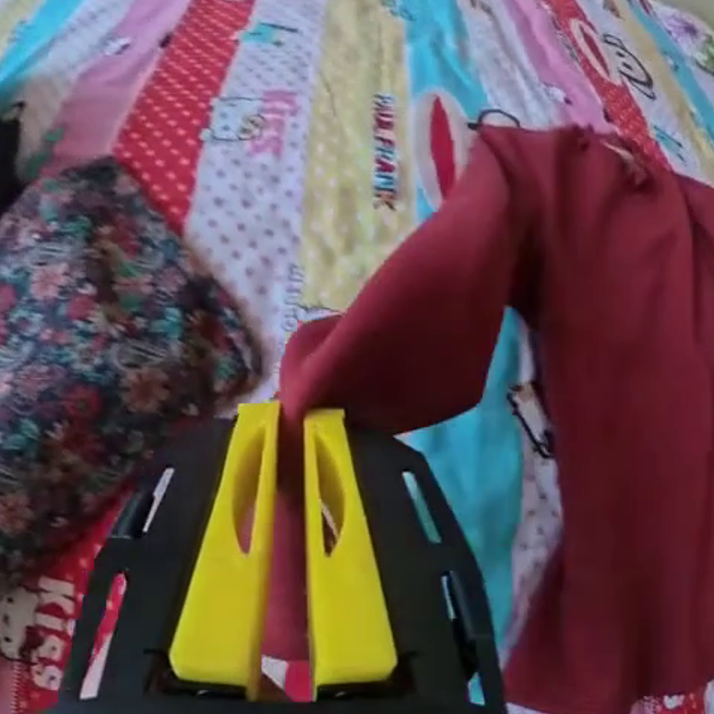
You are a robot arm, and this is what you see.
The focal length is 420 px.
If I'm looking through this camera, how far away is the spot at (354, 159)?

0.399 m

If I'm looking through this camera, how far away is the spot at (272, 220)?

0.375 m

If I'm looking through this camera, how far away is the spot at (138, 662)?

0.048 m

